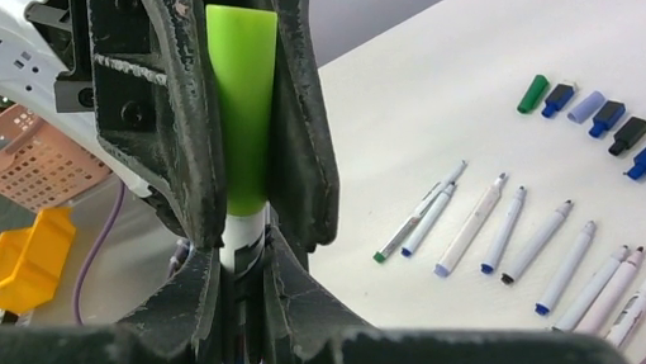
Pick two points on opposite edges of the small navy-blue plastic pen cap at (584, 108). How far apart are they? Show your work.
Actual span: about 3.4 cm
Endpoints: (571, 120), (602, 95)
Span in pixels = sqrt((602 - 571)^2 + (120 - 95)^2) = 40 px
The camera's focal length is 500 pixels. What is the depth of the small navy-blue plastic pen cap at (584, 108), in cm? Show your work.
Depth = focal length * actual span / span in pixels = 500 * 3.4 / 40 = 42.5 cm
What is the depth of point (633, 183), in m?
0.376
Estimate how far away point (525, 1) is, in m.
0.563
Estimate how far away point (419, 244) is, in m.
0.457
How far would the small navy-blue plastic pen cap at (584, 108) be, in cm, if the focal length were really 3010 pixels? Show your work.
Depth = focal length * actual span / span in pixels = 3010 * 3.4 / 40 = 255.8 cm
